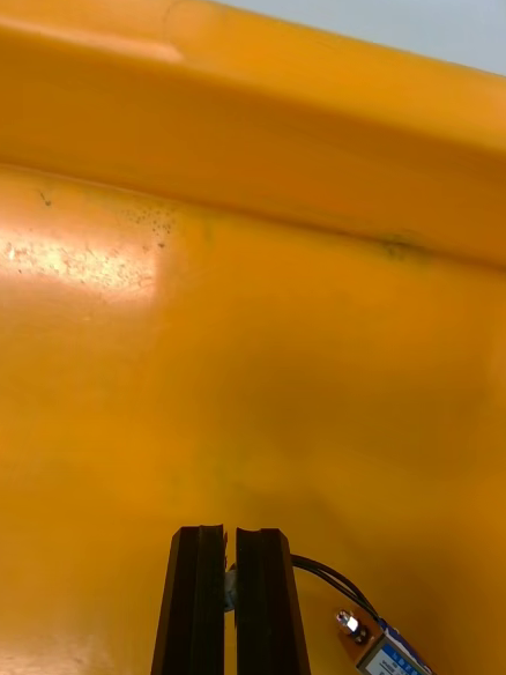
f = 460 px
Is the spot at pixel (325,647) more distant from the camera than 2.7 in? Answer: yes
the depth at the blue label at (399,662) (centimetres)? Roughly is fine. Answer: about 13 cm
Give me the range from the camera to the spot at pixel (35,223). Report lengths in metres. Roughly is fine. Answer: about 0.14 m
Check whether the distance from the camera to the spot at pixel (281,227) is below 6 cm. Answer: no
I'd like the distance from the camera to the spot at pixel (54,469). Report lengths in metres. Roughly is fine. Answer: about 0.14 m
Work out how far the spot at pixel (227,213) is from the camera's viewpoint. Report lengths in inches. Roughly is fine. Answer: about 6 in
